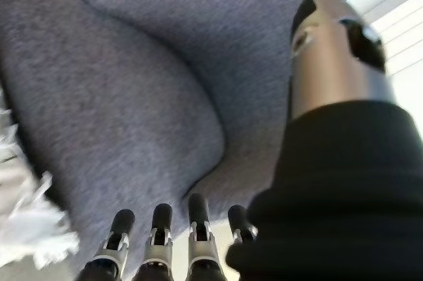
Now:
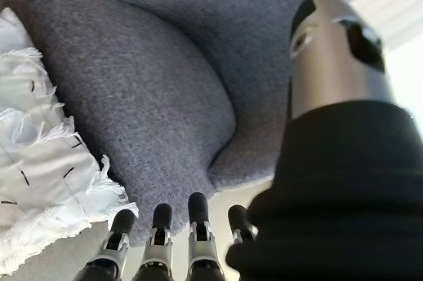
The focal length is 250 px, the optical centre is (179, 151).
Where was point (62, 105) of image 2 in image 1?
[5, 113]
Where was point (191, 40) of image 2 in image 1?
[181, 60]
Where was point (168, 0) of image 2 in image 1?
[155, 16]
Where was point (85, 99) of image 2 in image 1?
[33, 109]
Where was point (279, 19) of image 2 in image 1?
[274, 42]
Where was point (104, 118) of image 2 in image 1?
[51, 132]
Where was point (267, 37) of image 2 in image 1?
[261, 60]
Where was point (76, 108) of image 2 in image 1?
[25, 119]
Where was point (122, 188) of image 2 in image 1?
[60, 216]
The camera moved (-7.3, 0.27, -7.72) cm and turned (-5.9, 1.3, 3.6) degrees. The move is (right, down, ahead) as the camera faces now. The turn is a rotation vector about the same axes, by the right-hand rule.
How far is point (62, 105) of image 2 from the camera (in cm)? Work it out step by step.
Same point in image 1: (5, 113)
Lens distortion: small
Corrected for the turn = (5, 113) rotated by (5.9, -1.3, -3.6) degrees = (-10, 97)
Parallax in x = -10 - 62 = -72 px
Pixels from centre = -10 - 179 = -189 px
Depth = (focal length * move right - pixels from centre * move ahead) / parallax = (250 * (-7.3) - (-189) * (-7.72)) / (-72) = (-1825 - 1459.08) / (-72) = -3284.08 / (-72) = 45.6 cm
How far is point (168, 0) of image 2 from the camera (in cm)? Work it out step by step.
Same point in image 1: (155, 16)
Lens distortion: small
Corrected for the turn = (155, 16) rotated by (5.9, -1.3, -3.6) degrees = (138, -18)
Parallax in x = 138 - 168 = -30 px
Pixels from centre = 138 - 179 = -41 px
Depth = (focal length * move right - pixels from centre * move ahead) / parallax = (250 * (-7.3) - (-41) * (-7.72)) / (-30) = (-1825 - 316.52) / (-30) = -2141.52 / (-30) = 71.4 cm
